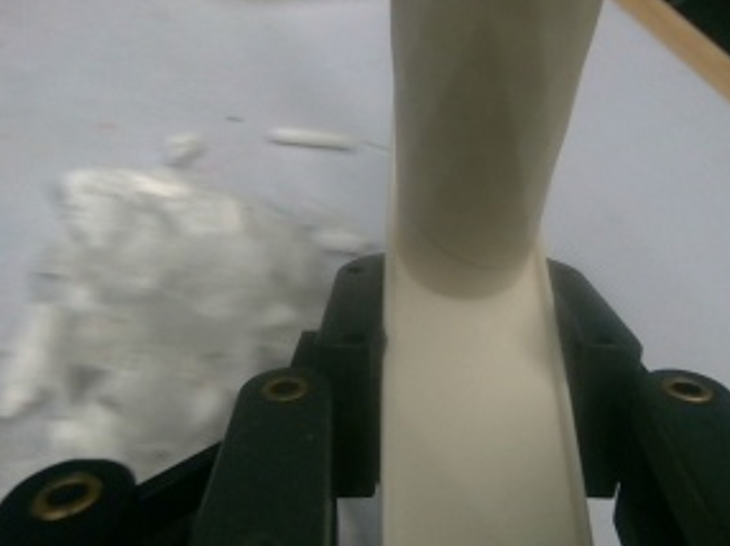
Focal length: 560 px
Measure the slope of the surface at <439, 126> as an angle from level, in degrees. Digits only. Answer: 90
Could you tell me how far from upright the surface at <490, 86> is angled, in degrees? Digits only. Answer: 7
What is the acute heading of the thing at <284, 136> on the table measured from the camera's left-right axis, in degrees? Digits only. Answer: 2
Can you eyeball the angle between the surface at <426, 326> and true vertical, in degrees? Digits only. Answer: 73
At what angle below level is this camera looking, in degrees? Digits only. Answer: 54
